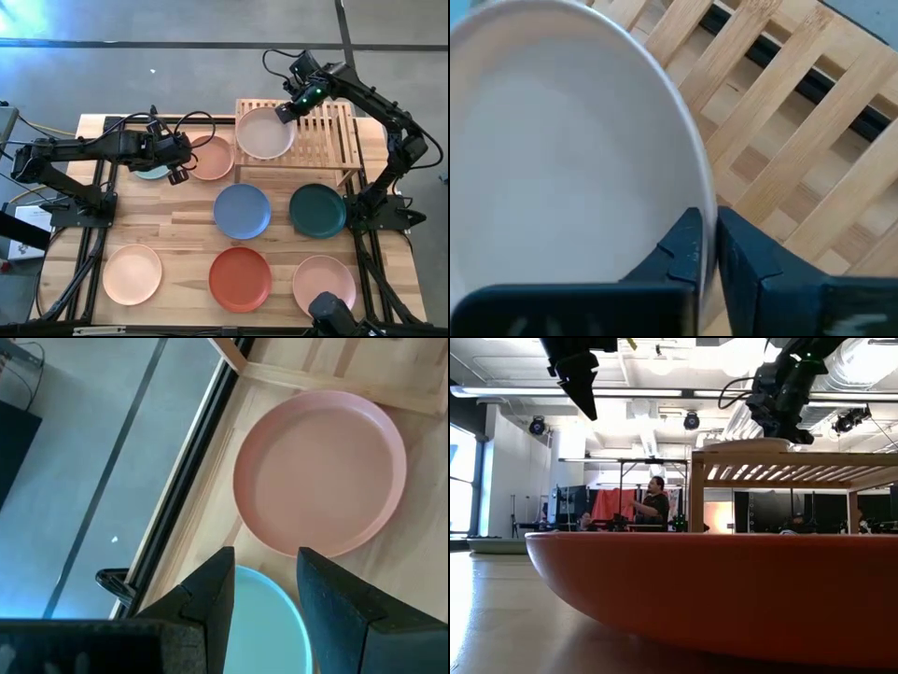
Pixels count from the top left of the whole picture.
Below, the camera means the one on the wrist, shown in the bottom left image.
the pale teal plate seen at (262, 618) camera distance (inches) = 13
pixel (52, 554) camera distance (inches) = 80
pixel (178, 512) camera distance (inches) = 17
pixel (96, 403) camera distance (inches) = 82
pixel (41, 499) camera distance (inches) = 87
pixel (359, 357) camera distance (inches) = 13
